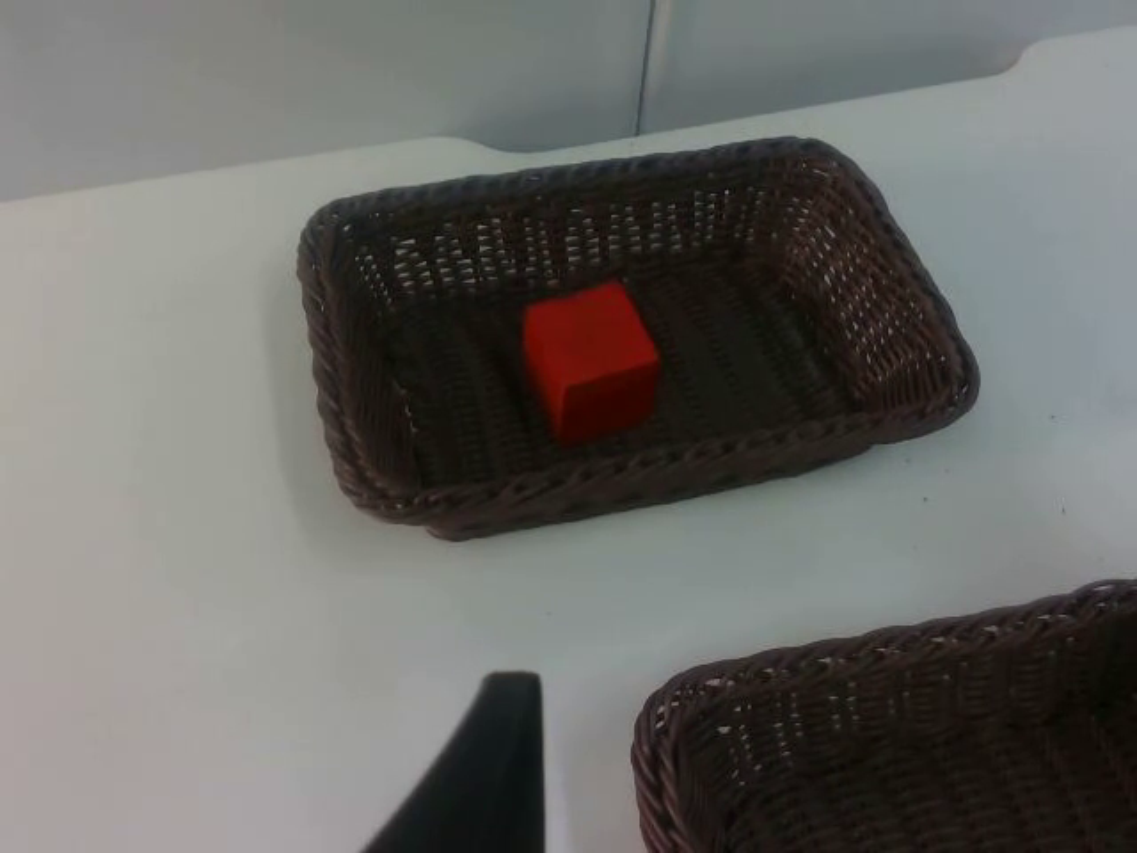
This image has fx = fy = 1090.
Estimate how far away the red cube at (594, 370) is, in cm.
52.2
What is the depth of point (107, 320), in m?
0.577
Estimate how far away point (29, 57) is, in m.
0.558
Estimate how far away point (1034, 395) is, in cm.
58.0
